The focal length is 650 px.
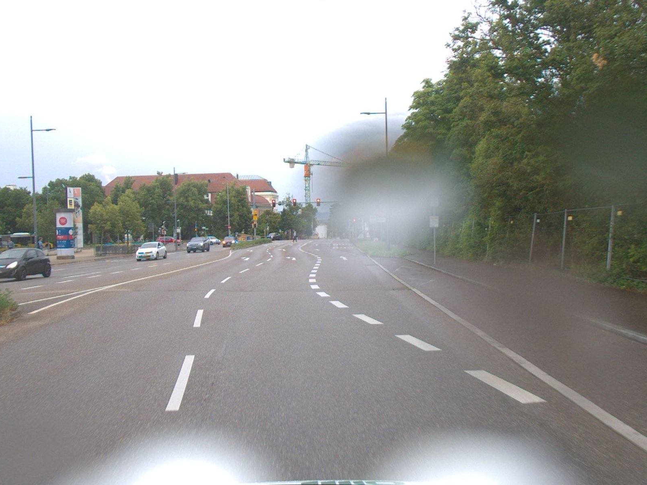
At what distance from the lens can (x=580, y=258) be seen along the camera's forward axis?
21.7 meters

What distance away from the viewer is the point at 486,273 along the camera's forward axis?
74.6 feet

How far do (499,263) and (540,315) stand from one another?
16.7 meters

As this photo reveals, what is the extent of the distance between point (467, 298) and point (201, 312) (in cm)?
628

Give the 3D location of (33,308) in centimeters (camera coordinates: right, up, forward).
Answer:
(-651, -142, 1464)

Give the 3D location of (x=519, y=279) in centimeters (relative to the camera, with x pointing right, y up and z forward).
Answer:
(579, -105, 1933)

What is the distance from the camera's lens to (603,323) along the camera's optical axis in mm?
10633

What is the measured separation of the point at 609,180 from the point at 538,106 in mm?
8018

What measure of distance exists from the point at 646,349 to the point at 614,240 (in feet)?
32.4

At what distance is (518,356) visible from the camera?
27.2ft

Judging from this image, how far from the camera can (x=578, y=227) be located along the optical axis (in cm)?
2342

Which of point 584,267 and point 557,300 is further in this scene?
point 584,267

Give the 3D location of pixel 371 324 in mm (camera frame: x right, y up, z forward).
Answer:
(844, -1381, 11551)

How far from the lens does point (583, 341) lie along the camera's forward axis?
30.0 feet

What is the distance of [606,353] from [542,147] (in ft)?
46.6

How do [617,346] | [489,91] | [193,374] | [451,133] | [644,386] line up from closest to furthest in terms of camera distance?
[644,386] → [193,374] → [617,346] → [489,91] → [451,133]

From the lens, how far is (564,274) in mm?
20931

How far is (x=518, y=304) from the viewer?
14079mm

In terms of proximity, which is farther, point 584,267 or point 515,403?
point 584,267

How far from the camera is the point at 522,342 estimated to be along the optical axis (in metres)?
9.35

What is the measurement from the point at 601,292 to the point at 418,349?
772 cm

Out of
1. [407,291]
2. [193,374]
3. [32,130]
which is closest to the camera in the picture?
[193,374]

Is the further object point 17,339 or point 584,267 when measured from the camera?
point 584,267
